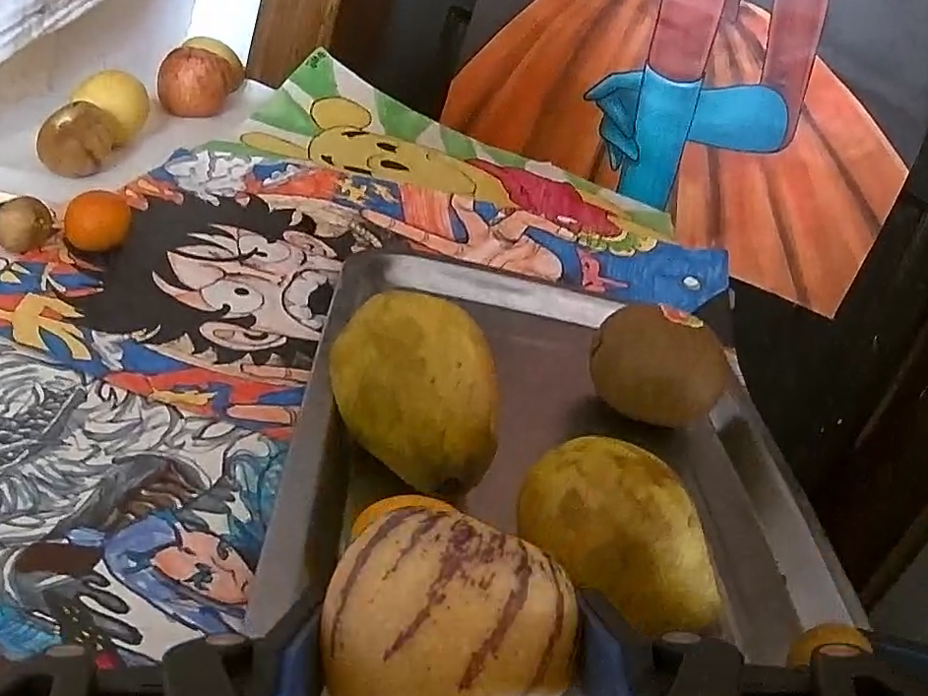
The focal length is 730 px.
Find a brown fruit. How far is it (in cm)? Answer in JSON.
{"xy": [658, 367], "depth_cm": 29.6}
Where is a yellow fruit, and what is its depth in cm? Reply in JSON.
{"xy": [112, 98], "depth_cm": 39.9}
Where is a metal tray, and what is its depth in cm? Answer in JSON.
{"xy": [762, 495], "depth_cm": 29.0}
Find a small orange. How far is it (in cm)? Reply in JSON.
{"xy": [97, 221], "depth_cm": 30.2}
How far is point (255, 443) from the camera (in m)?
0.234
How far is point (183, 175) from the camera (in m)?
0.416
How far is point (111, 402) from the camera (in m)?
0.229
